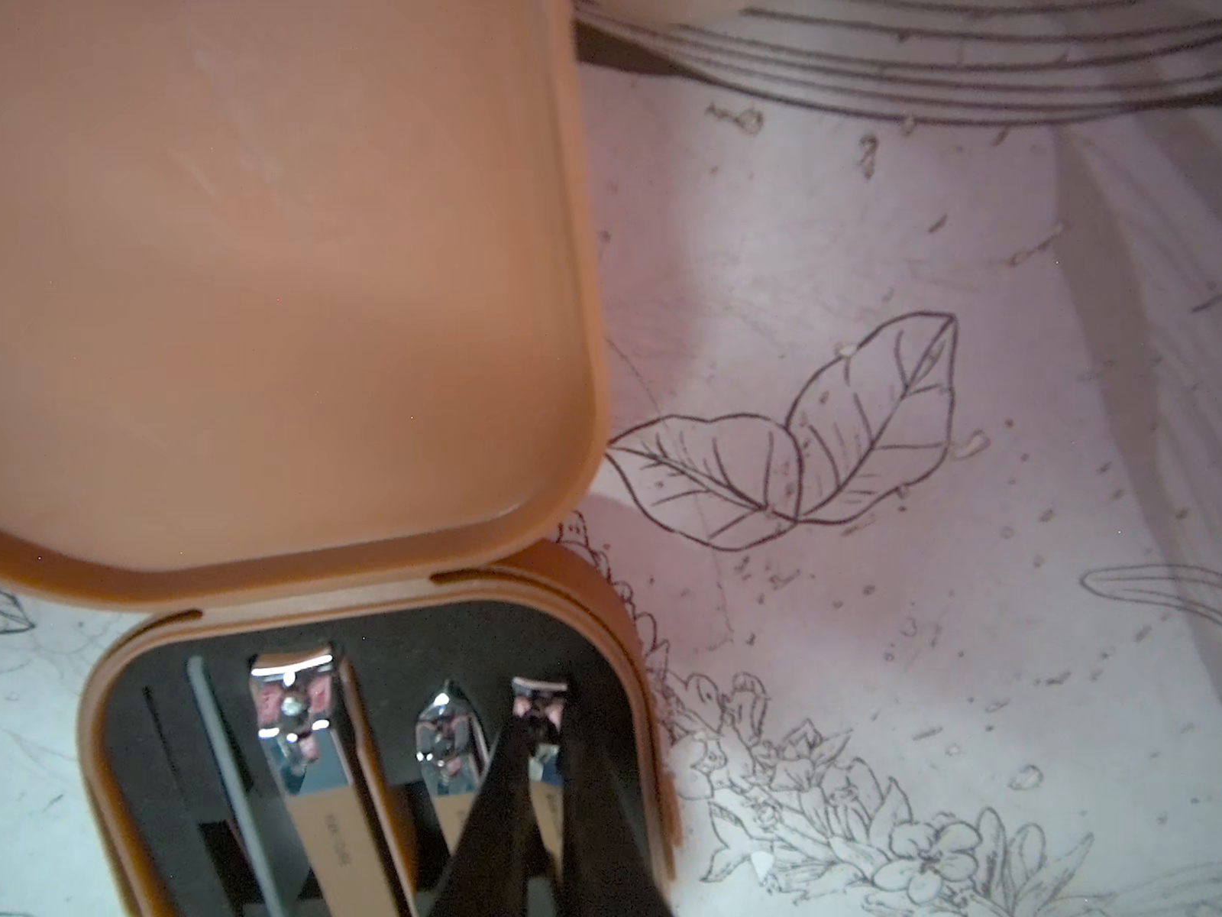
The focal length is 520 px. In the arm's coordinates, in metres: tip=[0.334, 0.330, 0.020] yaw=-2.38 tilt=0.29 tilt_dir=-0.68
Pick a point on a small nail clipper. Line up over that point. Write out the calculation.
Small nail clipper: pixel (539, 694)
Where the gripper would land: (549, 741)
Offset right in the picture ≈ -0.002 m
Offset up in the picture ≈ 0.011 m
Picture right, in the arm's axes = (cos(yaw), sin(yaw)) = (cos(-2.38), sin(-2.38)) = (-0.724, -0.690)
Picture up, in the arm's axes = (-sin(yaw), cos(yaw)) = (0.690, -0.724)
Move = offset right × picture right + offset up × picture up = -0.002 × (-0.724, -0.690) + 0.011 × (0.690, -0.724) = (0.009, -0.007) m
Goal = tip + move = (0.334, 0.330) + (0.009, -0.007) = (0.343, 0.323) m
Length of the move = √(0.009² + (-0.007)²) = 0.011 m
Lined up already (within 0.02 m)? 0.011 < 0.02, so yes
